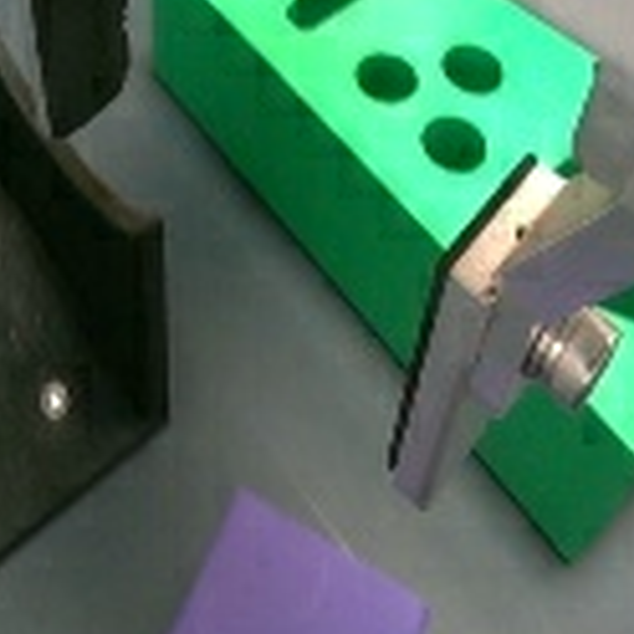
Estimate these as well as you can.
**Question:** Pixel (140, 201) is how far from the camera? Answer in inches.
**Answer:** 12.4 in

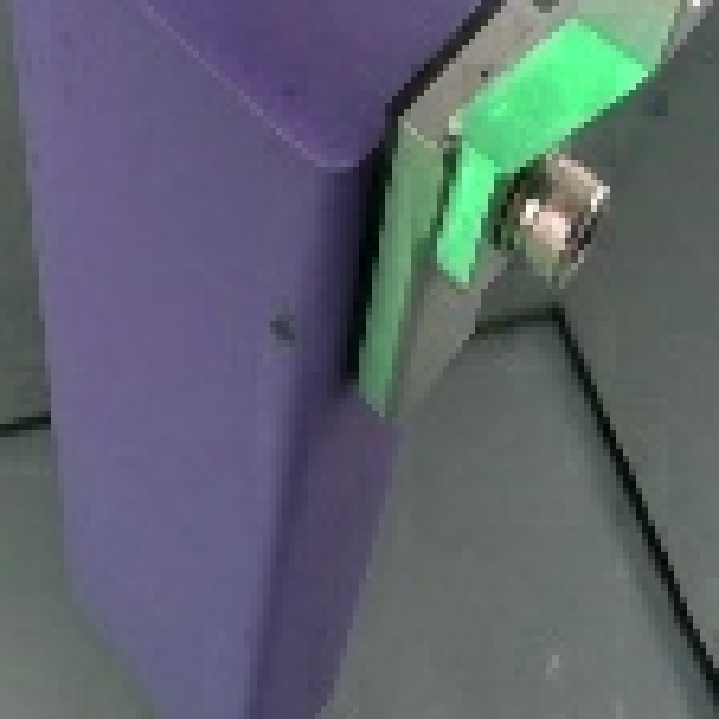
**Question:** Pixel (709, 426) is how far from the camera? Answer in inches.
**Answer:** 15.6 in

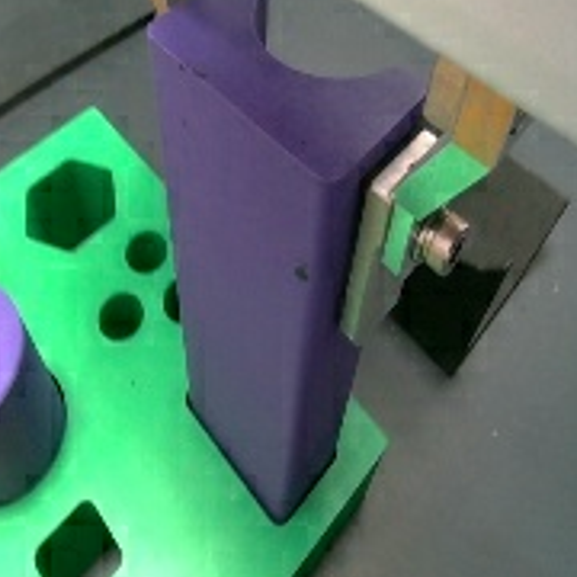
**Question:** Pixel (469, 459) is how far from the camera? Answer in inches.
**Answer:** 10.7 in

